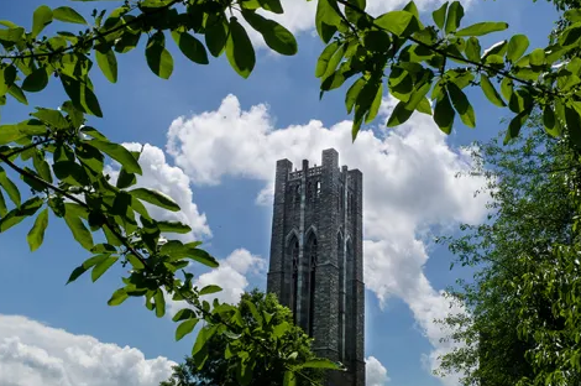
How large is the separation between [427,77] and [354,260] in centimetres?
6217

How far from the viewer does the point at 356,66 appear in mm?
1813

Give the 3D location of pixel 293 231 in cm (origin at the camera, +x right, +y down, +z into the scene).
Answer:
(30, 367, 6188)

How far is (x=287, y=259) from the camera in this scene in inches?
2418

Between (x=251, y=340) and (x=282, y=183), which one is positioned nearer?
(x=251, y=340)

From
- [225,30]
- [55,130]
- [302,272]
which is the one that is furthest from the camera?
[302,272]

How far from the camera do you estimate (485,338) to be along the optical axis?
17.6 meters

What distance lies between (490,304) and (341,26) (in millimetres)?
15066

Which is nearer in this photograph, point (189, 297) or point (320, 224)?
point (189, 297)

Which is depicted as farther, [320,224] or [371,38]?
[320,224]

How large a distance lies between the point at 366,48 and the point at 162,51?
57 cm

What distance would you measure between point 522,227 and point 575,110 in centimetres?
1469

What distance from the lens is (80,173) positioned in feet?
7.04

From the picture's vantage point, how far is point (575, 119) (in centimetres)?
183

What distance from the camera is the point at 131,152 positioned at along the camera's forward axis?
6.88 feet

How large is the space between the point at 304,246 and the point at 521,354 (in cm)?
4752

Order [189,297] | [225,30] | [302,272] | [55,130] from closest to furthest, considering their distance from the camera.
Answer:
1. [225,30]
2. [55,130]
3. [189,297]
4. [302,272]

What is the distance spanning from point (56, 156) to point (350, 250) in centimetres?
6210

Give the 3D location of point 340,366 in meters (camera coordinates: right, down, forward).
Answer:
(0.16, 0.57, 2.13)

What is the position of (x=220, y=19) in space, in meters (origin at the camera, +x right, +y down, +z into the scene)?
(-0.17, -0.43, 1.66)

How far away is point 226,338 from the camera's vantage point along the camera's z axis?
2.71 meters

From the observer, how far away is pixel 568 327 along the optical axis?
767cm

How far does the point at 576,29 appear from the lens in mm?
2274
